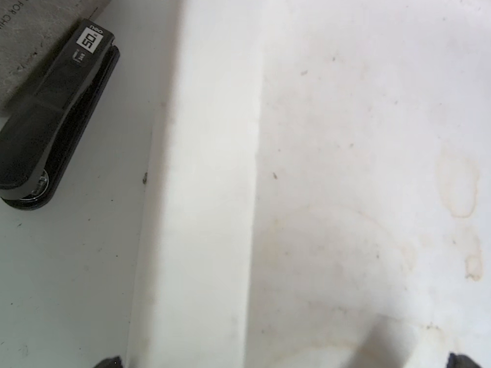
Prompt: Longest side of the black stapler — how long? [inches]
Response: 5.8

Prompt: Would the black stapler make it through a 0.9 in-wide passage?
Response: no

